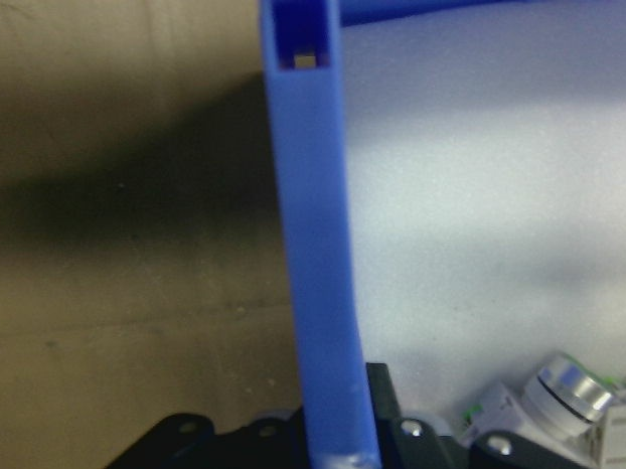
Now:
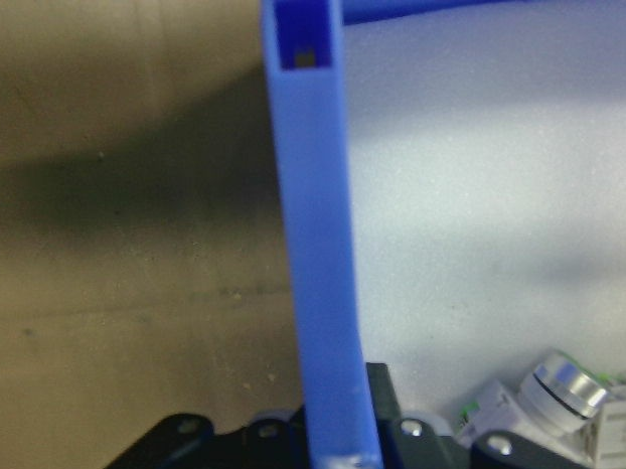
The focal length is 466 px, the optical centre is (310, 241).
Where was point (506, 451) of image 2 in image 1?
on the gripper
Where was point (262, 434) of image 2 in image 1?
on the gripper
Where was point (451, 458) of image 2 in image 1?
on the gripper
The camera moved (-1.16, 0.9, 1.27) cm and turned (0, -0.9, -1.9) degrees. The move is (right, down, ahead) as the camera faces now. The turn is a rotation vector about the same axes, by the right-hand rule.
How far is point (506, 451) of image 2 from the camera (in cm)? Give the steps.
Same point in image 1: it moves with the camera, so can't triangulate
Depth by eye ≈ 10.2 cm
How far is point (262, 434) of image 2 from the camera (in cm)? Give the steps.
Same point in image 1: it moves with the camera, so can't triangulate
Depth by eye ≈ 11.1 cm
